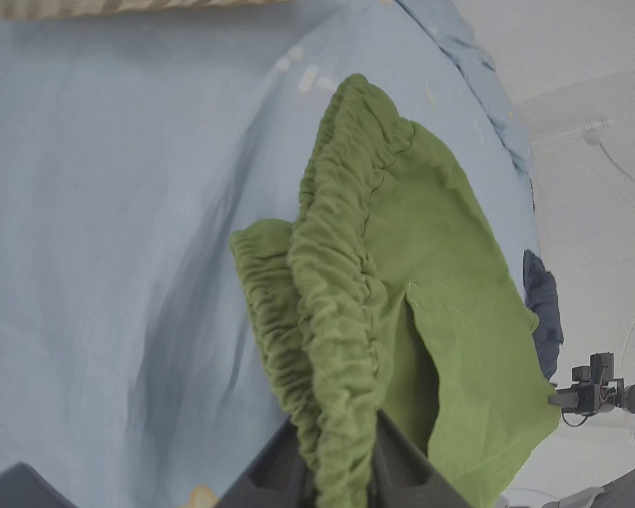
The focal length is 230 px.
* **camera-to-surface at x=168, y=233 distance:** 8 centimetres
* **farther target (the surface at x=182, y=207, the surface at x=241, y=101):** the surface at x=241, y=101
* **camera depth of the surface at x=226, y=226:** 9 centimetres
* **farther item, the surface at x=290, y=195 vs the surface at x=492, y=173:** the surface at x=492, y=173
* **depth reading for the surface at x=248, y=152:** 10 centimetres
